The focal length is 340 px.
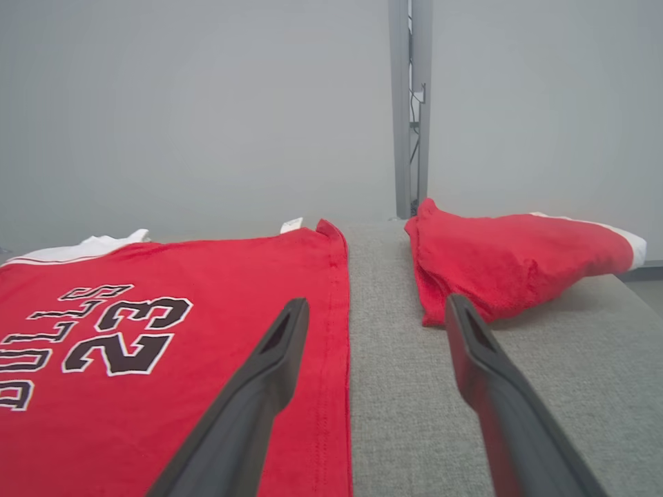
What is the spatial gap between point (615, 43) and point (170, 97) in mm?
820

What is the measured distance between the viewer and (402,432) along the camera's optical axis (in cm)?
18.9

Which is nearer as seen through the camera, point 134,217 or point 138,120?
point 138,120

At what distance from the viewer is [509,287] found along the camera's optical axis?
0.767 ft

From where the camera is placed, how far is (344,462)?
176mm

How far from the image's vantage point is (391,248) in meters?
0.38

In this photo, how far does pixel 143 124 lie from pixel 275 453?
726mm

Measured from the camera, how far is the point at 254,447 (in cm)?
6.8

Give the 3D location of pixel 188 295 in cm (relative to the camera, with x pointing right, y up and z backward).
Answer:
(-13.2, -4.4, -33.1)

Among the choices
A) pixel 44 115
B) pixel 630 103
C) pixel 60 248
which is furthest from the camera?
pixel 44 115

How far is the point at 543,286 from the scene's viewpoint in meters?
0.23

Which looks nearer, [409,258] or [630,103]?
[409,258]

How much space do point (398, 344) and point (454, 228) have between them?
4.73 inches

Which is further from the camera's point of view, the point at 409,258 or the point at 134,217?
the point at 134,217

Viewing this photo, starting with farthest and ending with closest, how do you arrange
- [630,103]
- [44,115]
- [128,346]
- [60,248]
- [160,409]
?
[44,115] → [630,103] → [60,248] → [128,346] → [160,409]

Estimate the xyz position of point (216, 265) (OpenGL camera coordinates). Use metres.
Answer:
(-0.121, -0.019, -0.378)

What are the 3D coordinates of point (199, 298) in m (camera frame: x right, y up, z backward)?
(-0.120, -0.047, -0.324)

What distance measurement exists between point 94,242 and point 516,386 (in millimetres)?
573

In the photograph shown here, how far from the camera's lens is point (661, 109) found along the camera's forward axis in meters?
0.60

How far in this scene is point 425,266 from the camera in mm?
275

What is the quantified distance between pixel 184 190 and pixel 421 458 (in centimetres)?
74.8

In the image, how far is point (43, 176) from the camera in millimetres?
796

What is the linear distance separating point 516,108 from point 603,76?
0.537 feet
